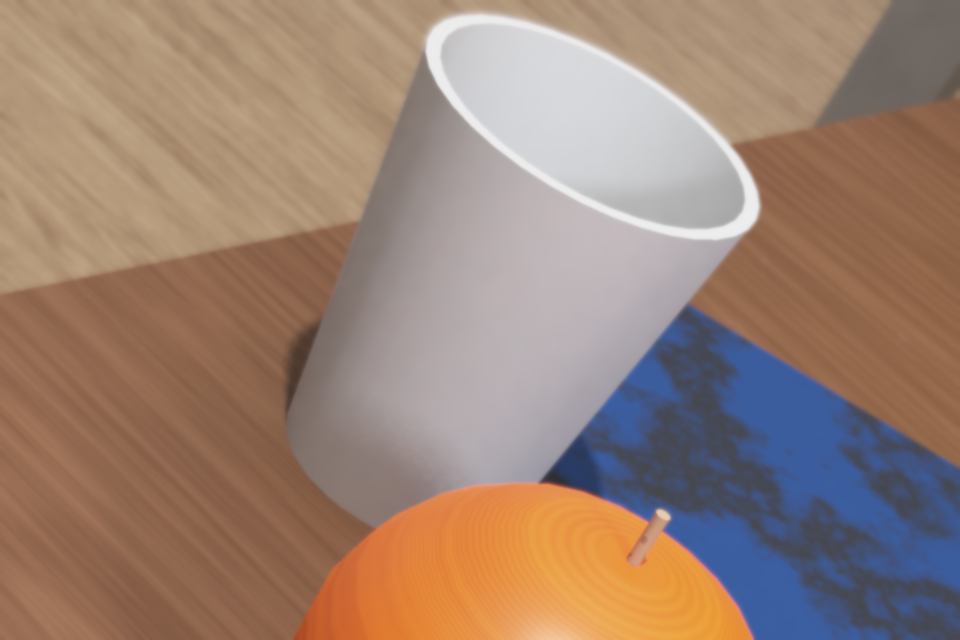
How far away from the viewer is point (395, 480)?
1.704 ft

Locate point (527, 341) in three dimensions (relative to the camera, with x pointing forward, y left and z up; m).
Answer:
(0.496, -0.009, -0.004)

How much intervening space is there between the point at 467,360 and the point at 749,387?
0.171 meters

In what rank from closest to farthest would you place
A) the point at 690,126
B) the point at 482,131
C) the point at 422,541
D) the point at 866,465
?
1. the point at 422,541
2. the point at 482,131
3. the point at 690,126
4. the point at 866,465

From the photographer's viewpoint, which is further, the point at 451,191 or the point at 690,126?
the point at 690,126

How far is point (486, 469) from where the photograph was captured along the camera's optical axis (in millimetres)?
518

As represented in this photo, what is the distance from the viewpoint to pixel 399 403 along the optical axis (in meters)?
0.510

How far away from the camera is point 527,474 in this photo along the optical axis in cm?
52.5

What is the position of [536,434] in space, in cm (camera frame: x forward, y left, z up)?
(51.4, -1.1, -2.3)

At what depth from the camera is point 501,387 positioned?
50.3 cm

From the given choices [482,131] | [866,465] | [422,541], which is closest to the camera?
[422,541]

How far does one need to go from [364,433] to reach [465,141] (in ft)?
0.227

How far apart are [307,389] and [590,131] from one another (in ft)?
0.265

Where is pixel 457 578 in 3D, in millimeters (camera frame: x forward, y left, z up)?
(401, 3, -40)

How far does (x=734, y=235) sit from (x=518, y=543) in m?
0.112

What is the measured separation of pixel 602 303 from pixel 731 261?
0.228 m

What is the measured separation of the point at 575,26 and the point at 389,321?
283.6 centimetres

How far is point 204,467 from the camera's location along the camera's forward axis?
20.33 inches

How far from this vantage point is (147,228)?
2.406 metres

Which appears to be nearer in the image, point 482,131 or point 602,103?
point 482,131

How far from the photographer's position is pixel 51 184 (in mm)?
2389

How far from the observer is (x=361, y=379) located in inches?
20.25
